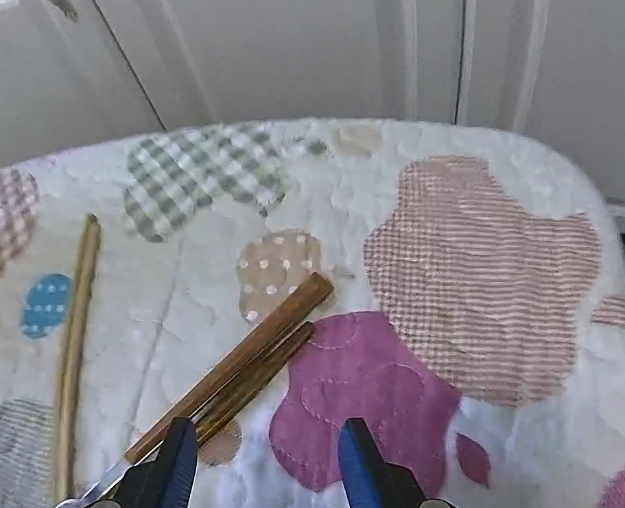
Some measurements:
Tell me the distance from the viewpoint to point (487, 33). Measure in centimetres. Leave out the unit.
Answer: 44.0
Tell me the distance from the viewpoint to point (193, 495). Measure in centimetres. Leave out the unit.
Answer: 14.3
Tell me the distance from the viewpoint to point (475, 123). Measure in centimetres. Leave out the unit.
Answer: 56.7
